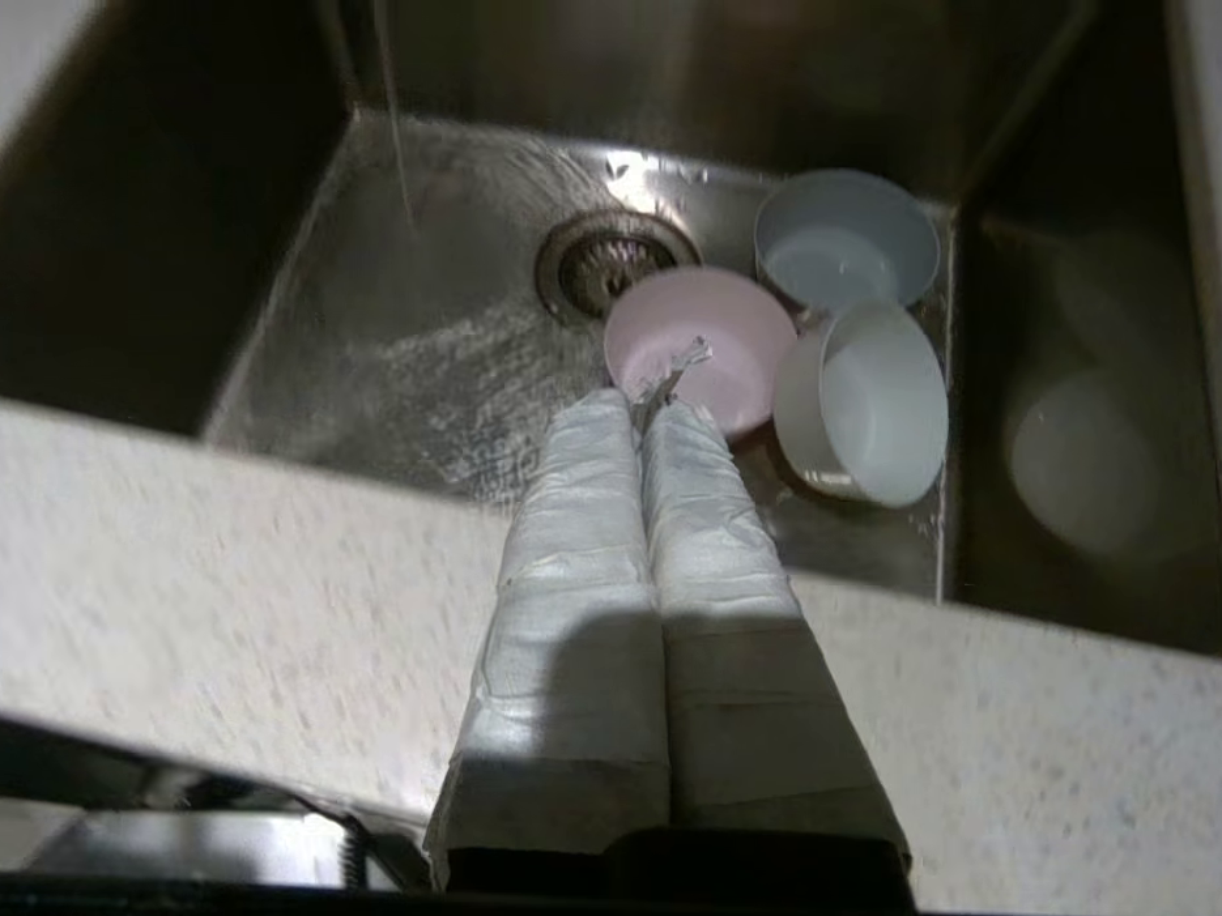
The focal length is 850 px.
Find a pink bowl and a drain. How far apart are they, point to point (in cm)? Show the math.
Pink bowl: at (682, 305), depth ~ 53.8 cm
Drain: at (613, 246), depth ~ 60.1 cm
Offset in the image plane ~ 6.7 cm
Depth offset = 60.1 - 53.8 = 6.3 cm
Total distance = sqrt(offset in the image plane**2 + depth offset**2) = sqrt(6.7**2 + 6.3**2) = 9.2 cm
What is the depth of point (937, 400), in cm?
50.0
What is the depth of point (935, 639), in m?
0.253
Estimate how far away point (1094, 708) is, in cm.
24.5
